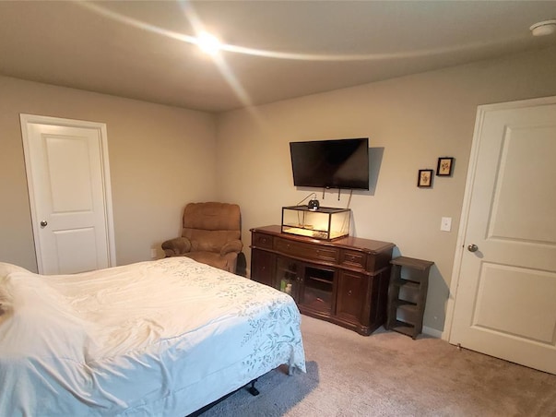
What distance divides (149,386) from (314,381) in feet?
3.95

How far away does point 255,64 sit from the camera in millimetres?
2460

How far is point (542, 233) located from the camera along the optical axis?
2.16 m

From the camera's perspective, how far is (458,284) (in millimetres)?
2539

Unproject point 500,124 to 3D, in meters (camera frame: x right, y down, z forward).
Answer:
(1.78, -0.67, 2.26)

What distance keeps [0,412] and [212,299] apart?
102cm

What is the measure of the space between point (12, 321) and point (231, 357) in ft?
3.34

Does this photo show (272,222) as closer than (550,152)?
No

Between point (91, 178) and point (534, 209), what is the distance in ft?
14.7

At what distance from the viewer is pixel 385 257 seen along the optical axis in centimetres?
278

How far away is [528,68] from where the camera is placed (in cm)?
213

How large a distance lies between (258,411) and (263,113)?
333 centimetres

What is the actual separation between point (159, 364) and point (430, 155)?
266 cm

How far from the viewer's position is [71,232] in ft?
11.3

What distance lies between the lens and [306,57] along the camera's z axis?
2309 millimetres

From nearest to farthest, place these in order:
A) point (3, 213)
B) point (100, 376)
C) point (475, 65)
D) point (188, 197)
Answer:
point (100, 376)
point (475, 65)
point (3, 213)
point (188, 197)

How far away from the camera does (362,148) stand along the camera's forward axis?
2879 millimetres

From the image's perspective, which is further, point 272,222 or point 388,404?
point 272,222

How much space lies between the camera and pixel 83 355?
1.26 meters

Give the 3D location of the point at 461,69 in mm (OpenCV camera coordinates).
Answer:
(1564, -1182, 2416)

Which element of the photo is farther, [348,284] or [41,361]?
[348,284]

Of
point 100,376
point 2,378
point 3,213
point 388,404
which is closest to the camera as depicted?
point 2,378

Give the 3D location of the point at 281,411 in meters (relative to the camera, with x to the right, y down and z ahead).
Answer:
(0.02, 1.27, 1.78)
